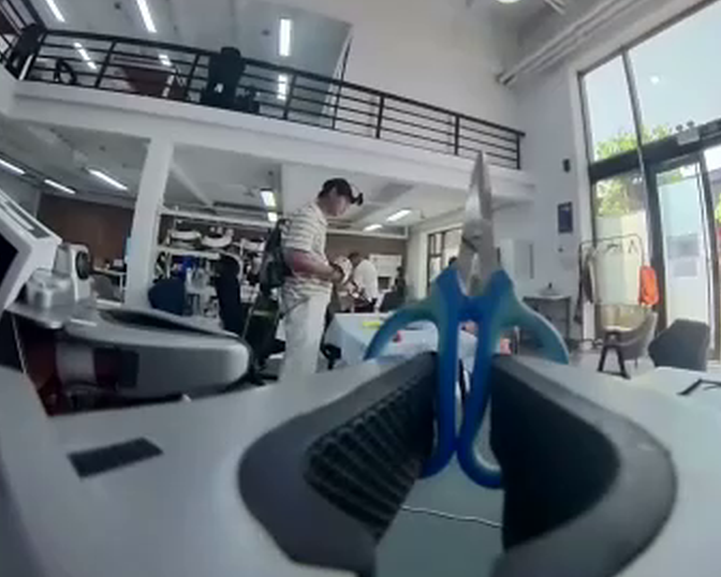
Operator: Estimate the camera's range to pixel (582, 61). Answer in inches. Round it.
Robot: 133 inches from the camera.
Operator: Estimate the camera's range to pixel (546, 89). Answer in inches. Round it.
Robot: 165 inches from the camera.
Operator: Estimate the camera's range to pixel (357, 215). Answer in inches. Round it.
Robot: 262 inches from the camera.
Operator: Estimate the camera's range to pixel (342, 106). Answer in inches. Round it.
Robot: 171 inches from the camera.
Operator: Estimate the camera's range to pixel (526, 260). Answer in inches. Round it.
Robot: 199 inches from the camera.
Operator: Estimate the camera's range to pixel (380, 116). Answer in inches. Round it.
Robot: 170 inches from the camera.
